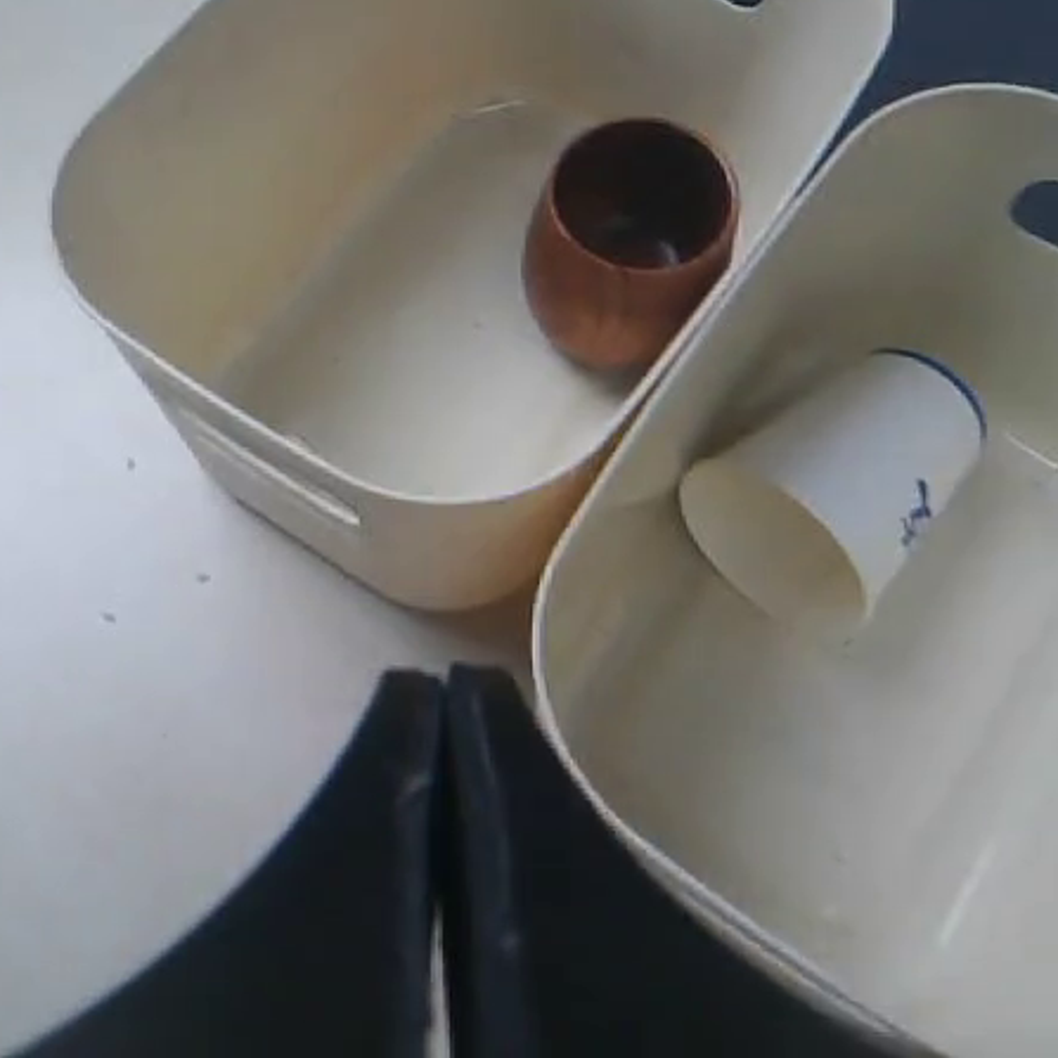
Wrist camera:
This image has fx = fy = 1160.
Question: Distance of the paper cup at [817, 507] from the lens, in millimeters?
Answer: The depth is 361 mm.

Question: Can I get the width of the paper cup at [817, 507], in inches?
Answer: About 2.3 in across.

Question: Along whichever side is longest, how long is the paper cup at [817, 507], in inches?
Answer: I'd guess 4.0 in.

